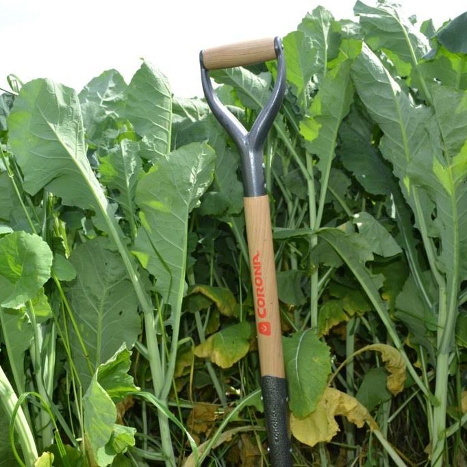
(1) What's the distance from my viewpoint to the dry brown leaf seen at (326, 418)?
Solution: That's 1.664 m.
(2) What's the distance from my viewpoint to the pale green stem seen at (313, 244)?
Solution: That's 1.716 m.
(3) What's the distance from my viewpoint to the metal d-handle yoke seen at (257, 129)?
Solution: That's 1.608 m.
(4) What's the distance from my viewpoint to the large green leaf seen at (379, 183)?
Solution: That's 1.728 m.
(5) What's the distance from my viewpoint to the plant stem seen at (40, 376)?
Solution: That's 1.628 m.
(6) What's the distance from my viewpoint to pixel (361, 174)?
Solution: That's 1.724 m.
